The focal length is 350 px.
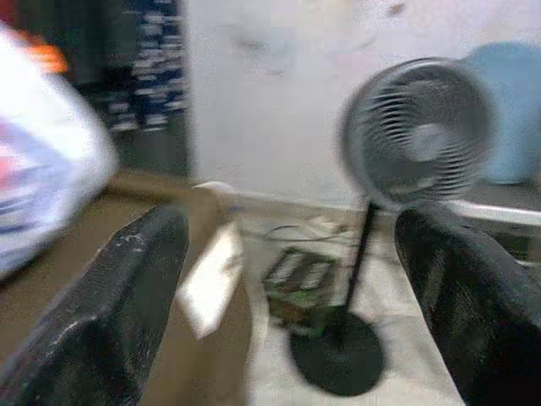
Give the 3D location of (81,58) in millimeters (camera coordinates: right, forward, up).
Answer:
(-461, 813, 350)

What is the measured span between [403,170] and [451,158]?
0.083 m

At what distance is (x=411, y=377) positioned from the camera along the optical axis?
34.72 inches

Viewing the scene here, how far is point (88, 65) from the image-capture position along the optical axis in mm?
818

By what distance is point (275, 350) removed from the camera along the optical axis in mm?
926

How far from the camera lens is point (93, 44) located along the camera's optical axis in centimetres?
81.6

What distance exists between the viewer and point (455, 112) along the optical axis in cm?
56.3

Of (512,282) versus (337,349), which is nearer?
(512,282)

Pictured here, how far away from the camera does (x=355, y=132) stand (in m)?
0.556

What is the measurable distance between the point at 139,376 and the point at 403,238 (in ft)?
0.244

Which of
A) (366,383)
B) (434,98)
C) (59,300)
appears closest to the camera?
(59,300)

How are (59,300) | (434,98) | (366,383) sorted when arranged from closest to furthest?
1. (59,300)
2. (434,98)
3. (366,383)

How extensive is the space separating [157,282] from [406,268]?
0.220 ft

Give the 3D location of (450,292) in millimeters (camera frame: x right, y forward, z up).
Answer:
(38, 72, -19)

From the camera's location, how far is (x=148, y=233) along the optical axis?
0.075m

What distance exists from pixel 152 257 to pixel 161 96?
1.036 metres

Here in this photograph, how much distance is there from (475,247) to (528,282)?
1.1cm

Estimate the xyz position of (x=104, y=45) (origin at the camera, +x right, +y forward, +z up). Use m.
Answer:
(-0.409, 0.819, 0.385)

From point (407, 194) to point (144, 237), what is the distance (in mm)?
587

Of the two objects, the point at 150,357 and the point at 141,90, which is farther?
the point at 141,90

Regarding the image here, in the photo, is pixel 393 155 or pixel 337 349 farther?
pixel 337 349

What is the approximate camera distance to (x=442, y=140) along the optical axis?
584 mm

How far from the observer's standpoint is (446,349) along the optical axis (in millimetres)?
76
